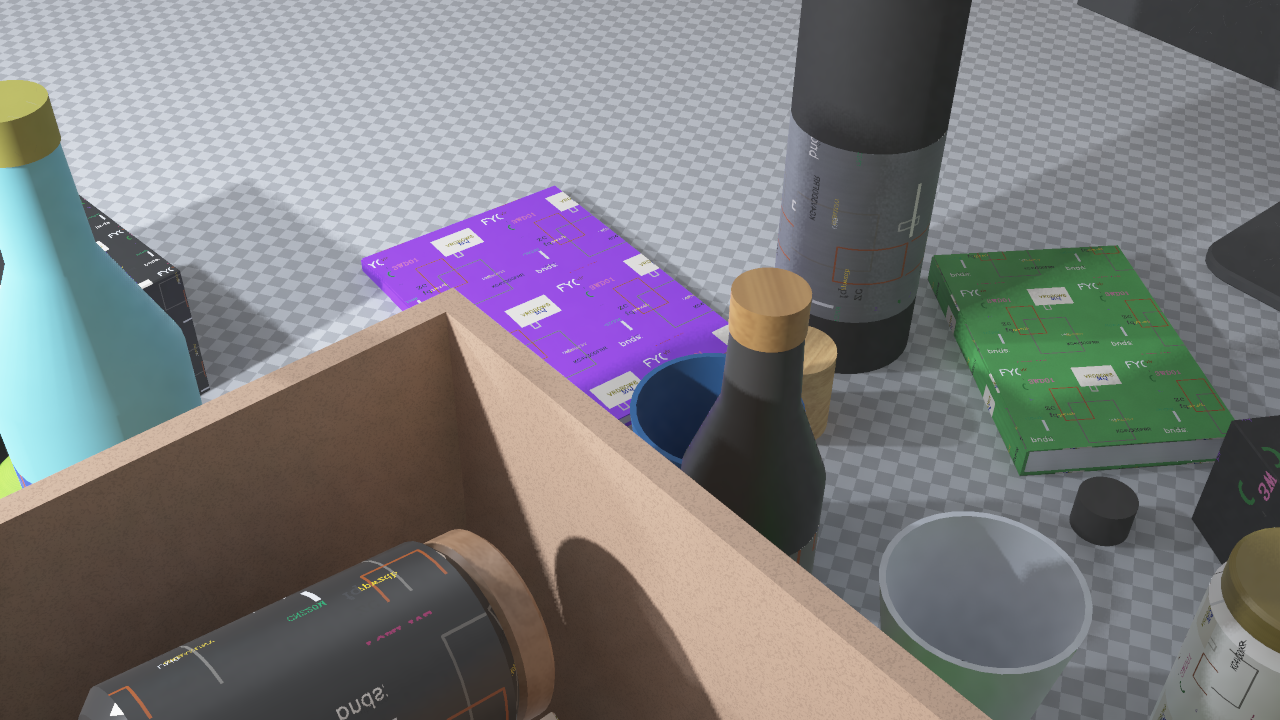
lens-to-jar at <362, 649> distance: 41 centimeters
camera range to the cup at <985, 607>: 63 centimeters
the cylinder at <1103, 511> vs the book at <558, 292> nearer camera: The cylinder
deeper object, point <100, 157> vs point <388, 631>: Point <100, 157>
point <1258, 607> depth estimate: 51 centimeters
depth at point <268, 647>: 40 centimeters
